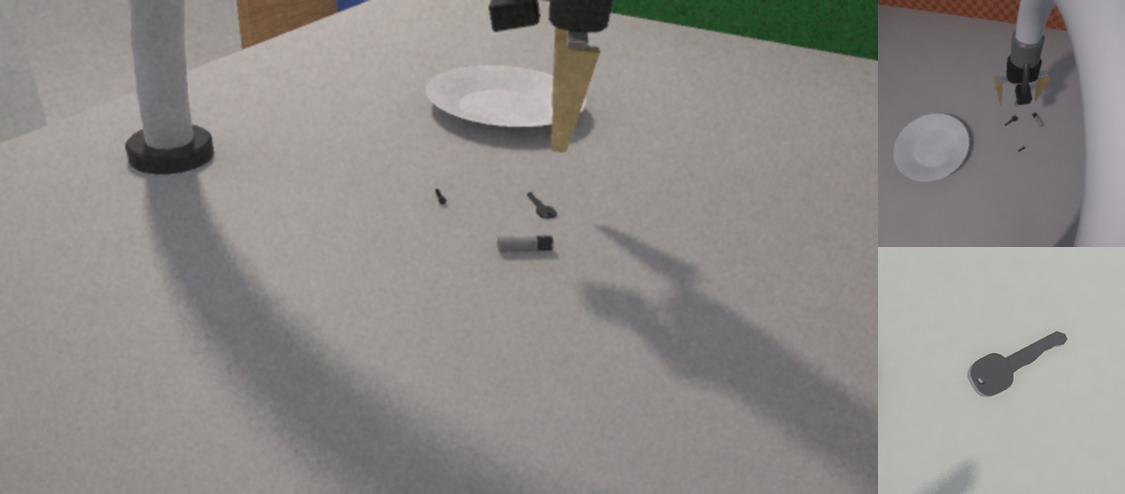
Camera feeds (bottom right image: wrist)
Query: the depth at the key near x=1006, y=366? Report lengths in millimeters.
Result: 182
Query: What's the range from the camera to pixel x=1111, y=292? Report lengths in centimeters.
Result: 17.4
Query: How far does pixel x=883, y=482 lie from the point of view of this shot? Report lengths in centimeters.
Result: 20.5
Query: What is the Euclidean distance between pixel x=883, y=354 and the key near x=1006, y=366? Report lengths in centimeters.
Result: 6.2
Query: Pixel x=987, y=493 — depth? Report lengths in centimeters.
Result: 20.4
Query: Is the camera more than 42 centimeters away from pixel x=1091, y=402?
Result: no
